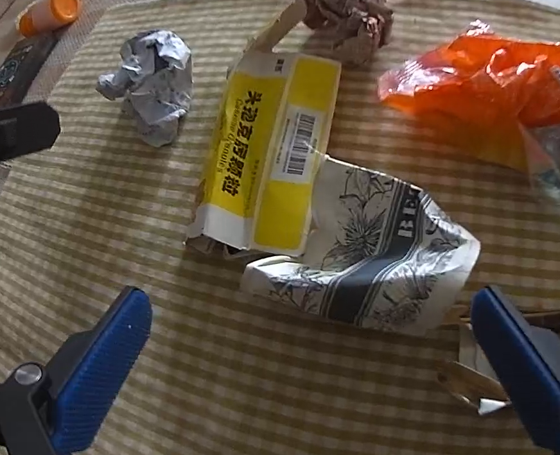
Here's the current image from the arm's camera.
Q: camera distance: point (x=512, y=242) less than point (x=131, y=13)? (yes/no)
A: Yes.
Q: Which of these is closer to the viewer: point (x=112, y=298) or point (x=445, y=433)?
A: Point (x=445, y=433).
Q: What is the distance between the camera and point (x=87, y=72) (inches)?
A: 12.5 in.
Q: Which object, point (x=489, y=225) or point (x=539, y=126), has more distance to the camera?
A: Point (x=489, y=225).
